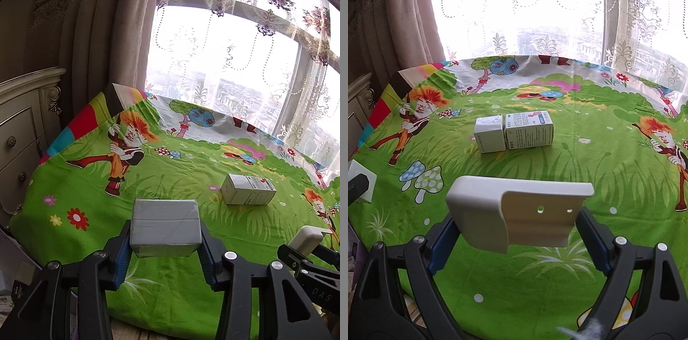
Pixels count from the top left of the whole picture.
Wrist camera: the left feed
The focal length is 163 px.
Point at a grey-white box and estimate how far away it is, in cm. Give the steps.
Pixel: (164, 227)
Opposite edges: (130, 227), (200, 227)
Size in pixels = 200 - 130 = 70 px
Actual size ~ 4.3 cm
Distance = focal length * actual size / size in pixels = 163 * 4.3 / 70 = 10.0 cm
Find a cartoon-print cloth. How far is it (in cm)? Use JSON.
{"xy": [180, 283], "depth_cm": 16.3}
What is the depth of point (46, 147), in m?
0.41
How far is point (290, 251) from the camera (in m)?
0.12
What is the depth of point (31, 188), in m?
0.19
